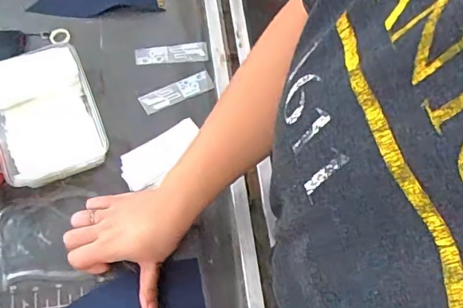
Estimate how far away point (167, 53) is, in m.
0.615
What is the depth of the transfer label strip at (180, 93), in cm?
59.1
